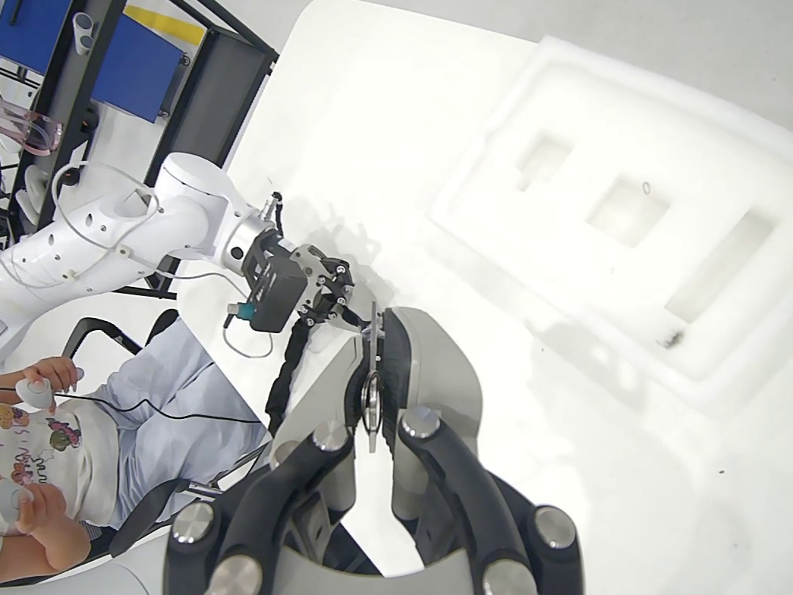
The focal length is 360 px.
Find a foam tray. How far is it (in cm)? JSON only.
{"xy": [596, 95], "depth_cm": 31.7}
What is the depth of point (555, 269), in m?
0.332
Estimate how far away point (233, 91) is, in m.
0.986
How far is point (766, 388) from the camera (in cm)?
27.3
